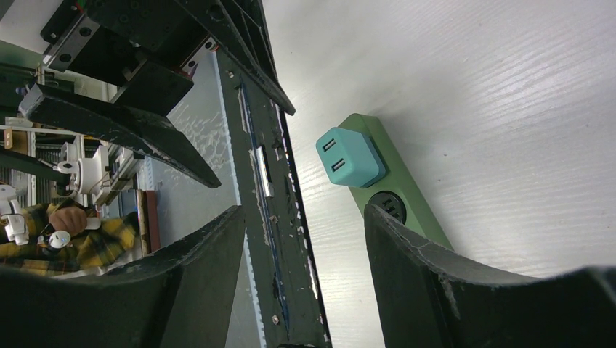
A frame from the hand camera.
the green power strip side-to-side offset relative to the gripper (inches): 2.9 right
sideways offset of the teal plug from fingertips (inches): 1.3 right
fingertip advance needed to reach the teal plug (inches): 2.6
